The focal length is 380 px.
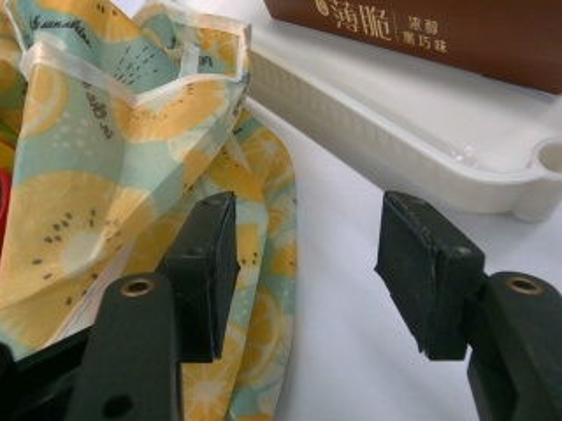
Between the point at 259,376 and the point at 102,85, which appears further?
the point at 259,376

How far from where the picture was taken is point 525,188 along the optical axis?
130 mm

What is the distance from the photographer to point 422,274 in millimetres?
80

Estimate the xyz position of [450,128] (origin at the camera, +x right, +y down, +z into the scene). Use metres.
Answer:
(0.082, -0.039, 0.182)

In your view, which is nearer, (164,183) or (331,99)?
(164,183)

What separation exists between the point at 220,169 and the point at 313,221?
64 millimetres

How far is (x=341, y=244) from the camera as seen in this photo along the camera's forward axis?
6.98 inches

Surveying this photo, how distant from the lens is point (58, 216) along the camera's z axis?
0.096m

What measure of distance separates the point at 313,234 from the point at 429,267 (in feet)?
0.357

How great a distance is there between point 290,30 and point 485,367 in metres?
0.240

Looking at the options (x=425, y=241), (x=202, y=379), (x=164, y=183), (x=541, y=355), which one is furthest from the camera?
(x=202, y=379)

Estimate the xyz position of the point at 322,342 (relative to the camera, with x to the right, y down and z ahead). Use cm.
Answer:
(1.8, 5.6, 16.1)

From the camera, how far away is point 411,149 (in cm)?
14.9

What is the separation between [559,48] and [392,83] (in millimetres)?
76

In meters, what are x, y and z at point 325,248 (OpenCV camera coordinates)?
(0.021, 0.018, 0.179)

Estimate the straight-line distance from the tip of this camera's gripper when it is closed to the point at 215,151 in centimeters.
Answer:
4.3

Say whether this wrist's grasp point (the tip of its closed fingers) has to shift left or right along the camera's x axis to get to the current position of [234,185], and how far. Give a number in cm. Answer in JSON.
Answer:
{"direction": "left", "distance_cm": 2.8}

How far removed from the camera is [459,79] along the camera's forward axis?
0.630 feet

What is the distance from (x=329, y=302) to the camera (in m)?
0.168

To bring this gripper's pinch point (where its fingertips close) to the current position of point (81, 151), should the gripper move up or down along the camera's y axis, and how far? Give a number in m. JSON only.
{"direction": "up", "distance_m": 0.022}

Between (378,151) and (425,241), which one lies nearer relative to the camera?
(425,241)

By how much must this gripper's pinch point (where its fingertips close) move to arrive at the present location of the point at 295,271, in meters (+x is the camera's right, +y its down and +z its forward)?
(-0.004, 0.021, 0.061)

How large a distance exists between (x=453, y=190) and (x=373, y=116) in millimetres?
44

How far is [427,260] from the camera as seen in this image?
7.8 cm

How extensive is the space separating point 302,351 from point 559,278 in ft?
0.340

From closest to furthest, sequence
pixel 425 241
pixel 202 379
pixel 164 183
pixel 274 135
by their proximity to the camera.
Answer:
pixel 425 241 → pixel 164 183 → pixel 202 379 → pixel 274 135

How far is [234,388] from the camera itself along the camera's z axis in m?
0.141
